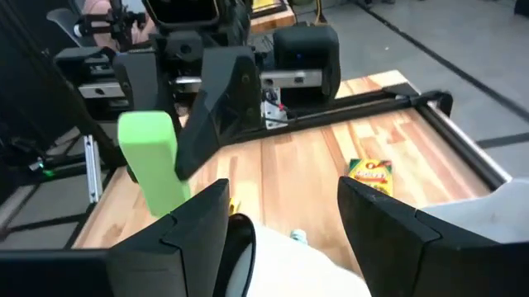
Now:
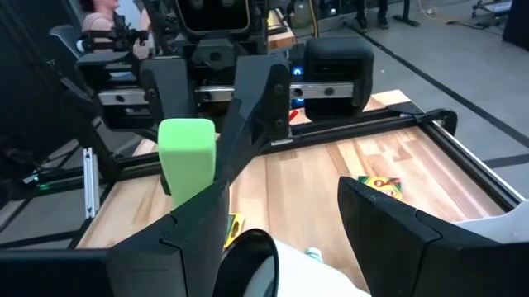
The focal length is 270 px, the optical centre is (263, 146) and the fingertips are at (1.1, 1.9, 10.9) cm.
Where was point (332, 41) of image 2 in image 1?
[298, 31]
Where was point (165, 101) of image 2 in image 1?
[135, 95]
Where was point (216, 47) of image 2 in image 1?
[186, 40]
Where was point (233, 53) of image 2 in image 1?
[201, 45]
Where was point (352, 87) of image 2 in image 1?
[321, 75]
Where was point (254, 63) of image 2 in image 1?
[219, 56]
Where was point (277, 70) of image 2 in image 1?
[241, 62]
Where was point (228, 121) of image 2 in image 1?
[193, 113]
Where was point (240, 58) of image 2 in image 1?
[206, 51]
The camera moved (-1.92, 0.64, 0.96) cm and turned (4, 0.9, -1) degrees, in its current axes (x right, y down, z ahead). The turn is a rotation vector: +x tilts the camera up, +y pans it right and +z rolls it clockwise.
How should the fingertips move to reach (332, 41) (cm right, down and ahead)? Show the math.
In image 1: (298, 31)
Lens distortion: small
Without the rotation = (298, 31) rotated by (-4, -0.9, 1) degrees = (295, 53)
Disparity in x = 295 − 332 = -37 px
Pixels from centre = 295 − 263 = 32 px
Depth = (focal length × move right − pixels from centre × move ahead) / disparity = (270 × (-1.92) − 32 × 0.96) / (-37) = (-518.4 − 30.72) / (-37) = -549.12 / (-37) = 14.8 cm
Right of the camera = (x − centre x) × depth / focal length = (332 − 263) × 14.8 / 270 = 3.8 cm
Down from the camera = (y − centre y) × depth / focal length = (41 − 146) × 14.8 / 270 = -5.8 cm
Offset = (right, down, depth) − fingertips = (3.8, -5.8, 14.8) − (1.1, 1.9, 10.9) = (2.7, -7.7, 3.9) cm
Is that point where the fingertips would close? no
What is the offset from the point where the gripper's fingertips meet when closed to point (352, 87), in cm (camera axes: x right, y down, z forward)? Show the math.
In image 1: (321, 75)
Lens distortion: small
Without the rotation = (321, 75) rotated by (-4, -0.9, 1) degrees = (317, 96)
Disparity in x = 317 − 352 = -35 px
Pixels from centre = 317 − 263 = 54 px
Depth = (focal length × move right − pixels from centre × move ahead) / disparity = (270 × (-1.92) − 54 × 0.96) / (-35) = (-518.4 − 51.84) / (-35) = -570.24 / (-35) = 16.3 cm
Right of the camera = (x − centre x) × depth / focal length = (352 − 263) × 16.3 / 270 = 5.4 cm
Down from the camera = (y − centre y) × depth / focal length = (87 − 146) × 16.3 / 270 = -3.6 cm
Offset = (right, down, depth) − fingertips = (5.4, -3.6, 16.3) − (1.1, 1.9, 10.9) = (4.3, -5.5, 5.4) cm
Is that point where the fingertips would close? no
